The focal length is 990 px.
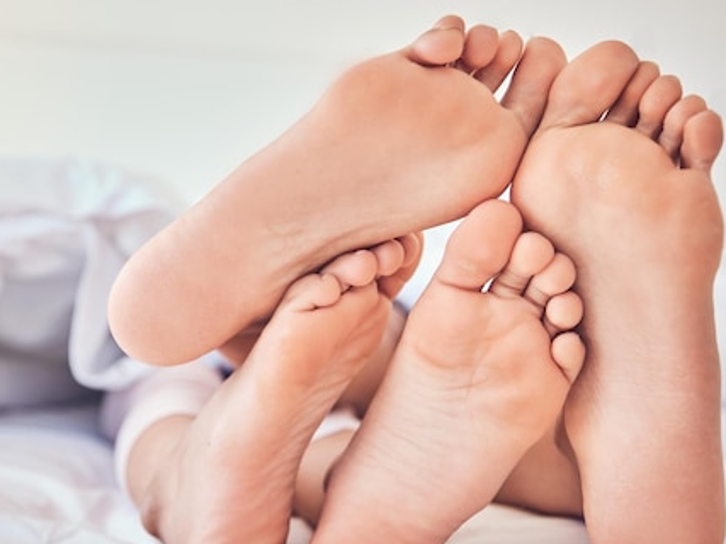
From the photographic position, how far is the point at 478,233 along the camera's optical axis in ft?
1.86

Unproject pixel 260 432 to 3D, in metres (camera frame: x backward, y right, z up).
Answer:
(-0.59, -0.06, -0.10)

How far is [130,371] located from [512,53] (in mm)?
563

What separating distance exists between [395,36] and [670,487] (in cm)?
132

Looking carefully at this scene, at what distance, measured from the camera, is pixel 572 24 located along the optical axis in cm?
126

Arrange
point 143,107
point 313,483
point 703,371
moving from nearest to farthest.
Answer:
point 703,371
point 313,483
point 143,107

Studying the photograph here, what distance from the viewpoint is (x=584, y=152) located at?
57 centimetres

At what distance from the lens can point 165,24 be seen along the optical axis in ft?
5.71

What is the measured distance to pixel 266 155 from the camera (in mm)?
611

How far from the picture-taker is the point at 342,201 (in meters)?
0.61

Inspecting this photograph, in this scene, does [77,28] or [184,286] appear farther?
[77,28]

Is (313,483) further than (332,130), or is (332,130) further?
(313,483)

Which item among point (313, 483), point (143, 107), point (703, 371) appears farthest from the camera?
point (143, 107)

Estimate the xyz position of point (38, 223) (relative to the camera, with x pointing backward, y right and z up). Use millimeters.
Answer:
(-1024, -337, 50)

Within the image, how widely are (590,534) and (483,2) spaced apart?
4.03 feet

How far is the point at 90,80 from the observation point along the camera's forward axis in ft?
5.62

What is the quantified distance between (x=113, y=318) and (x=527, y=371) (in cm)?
26

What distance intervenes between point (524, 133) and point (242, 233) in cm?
18

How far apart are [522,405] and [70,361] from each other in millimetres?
664

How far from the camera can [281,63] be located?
1762 millimetres

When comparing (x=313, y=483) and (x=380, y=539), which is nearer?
(x=380, y=539)

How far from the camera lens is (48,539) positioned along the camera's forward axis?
24.9 inches

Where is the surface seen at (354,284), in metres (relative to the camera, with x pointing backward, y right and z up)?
(-0.62, -0.01, -0.01)
